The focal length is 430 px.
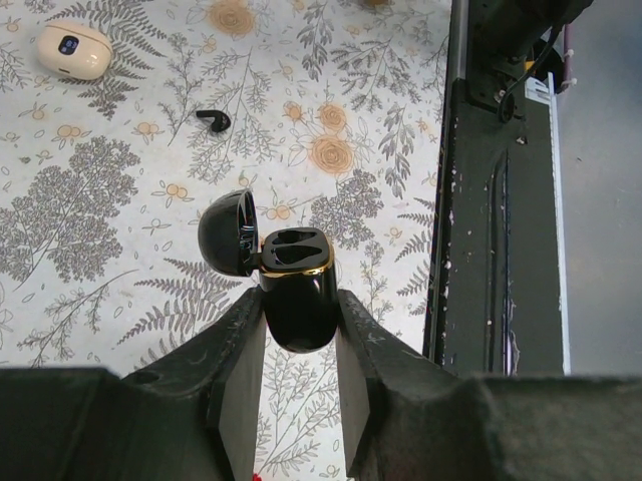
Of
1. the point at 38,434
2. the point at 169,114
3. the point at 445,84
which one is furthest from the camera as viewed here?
the point at 445,84

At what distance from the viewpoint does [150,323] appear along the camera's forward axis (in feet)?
1.000

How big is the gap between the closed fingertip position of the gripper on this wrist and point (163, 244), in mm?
212

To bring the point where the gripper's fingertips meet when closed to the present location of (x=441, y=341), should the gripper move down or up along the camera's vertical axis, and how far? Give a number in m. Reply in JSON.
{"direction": "down", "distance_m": 0.065}

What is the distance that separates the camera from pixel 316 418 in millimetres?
316

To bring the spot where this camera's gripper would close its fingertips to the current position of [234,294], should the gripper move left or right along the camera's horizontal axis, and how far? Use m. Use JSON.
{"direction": "left", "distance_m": 0.059}

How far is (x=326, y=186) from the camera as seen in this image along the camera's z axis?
1.268 ft

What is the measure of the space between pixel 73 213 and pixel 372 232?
9.48 inches

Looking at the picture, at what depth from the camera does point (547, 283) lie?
1.366 feet

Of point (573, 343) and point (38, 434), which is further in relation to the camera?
point (573, 343)

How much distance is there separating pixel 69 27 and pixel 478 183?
391 mm

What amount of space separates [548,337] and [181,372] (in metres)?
0.400

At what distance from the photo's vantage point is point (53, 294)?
292 millimetres

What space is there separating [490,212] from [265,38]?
28.1 centimetres

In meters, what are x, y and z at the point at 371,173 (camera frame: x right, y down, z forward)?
(0.047, -0.062, 0.406)

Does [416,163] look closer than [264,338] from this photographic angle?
No

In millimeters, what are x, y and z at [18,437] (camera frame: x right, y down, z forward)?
(-22, 14, 30)

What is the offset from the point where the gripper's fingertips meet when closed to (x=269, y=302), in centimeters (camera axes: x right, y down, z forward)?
(-0.7, -0.3, -2.8)

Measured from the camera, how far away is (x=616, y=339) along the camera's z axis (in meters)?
0.419

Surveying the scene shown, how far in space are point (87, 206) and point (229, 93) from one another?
0.160m

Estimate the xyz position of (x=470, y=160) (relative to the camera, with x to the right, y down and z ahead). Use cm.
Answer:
(15.2, -8.1, 44.4)

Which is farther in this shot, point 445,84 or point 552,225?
point 445,84

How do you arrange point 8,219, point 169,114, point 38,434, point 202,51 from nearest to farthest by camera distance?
point 38,434 < point 8,219 < point 169,114 < point 202,51

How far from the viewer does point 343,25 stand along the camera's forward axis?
463 mm

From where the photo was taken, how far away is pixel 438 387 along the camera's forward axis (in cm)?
7.0

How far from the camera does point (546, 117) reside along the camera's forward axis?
0.499 metres

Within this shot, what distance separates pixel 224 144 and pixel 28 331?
0.670ft
